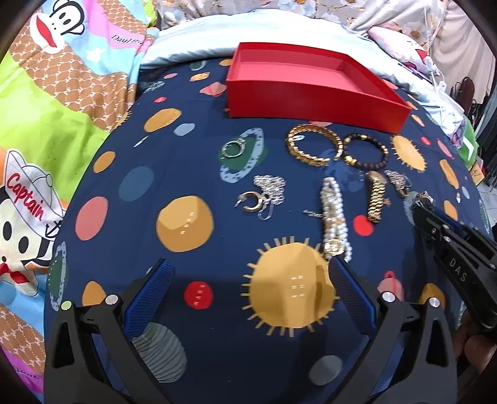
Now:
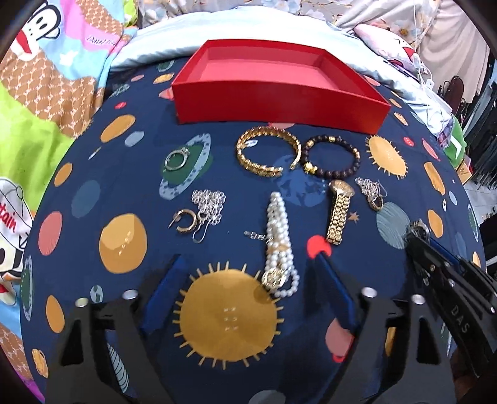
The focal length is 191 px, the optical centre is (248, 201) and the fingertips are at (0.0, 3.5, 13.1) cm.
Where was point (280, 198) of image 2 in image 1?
[334, 181]
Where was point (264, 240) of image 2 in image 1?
[320, 218]
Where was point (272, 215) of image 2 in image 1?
[328, 196]
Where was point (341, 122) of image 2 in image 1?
[369, 122]
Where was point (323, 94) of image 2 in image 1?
[355, 97]
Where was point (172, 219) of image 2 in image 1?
[237, 200]
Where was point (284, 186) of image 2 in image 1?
[331, 174]
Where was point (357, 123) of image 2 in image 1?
[382, 123]
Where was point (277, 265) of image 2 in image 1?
[335, 236]
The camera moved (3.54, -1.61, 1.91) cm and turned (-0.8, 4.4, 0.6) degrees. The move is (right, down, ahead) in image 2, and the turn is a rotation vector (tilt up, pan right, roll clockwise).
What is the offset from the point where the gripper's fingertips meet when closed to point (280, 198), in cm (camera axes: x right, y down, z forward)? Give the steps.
Match in image 1: (334, 181)
Lens distortion: too large to triangulate
Depth ≈ 12.8 cm
Right of the camera = (x - centre x) * depth / focal length = (280 - 248) * 12.8 / 191 = 2.1 cm
Down from the camera = (y - centre y) * depth / focal length = (198 - 201) * 12.8 / 191 = -0.2 cm
Offset = (right, down, depth) - fingertips = (2.1, -0.2, 12.8) - (0.0, 3.5, 13.1) = (2.1, -3.7, -0.3) cm
Would the fingertips close on that exact spot? no
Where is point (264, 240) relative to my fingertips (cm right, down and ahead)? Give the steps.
Match in image 1: (320, 218)
Lens distortion: too large to triangulate
Depth ≈ 12.9 cm
Right of the camera = (x - centre x) * depth / focal length = (264 - 248) * 12.9 / 191 = 1.1 cm
Down from the camera = (y - centre y) * depth / focal length = (240 - 201) * 12.9 / 191 = 2.6 cm
Offset = (right, down, depth) - fingertips = (1.1, 2.6, 12.9) - (0.0, 3.5, 13.1) = (1.1, -0.9, -0.2) cm
Would the fingertips close on that exact spot? yes
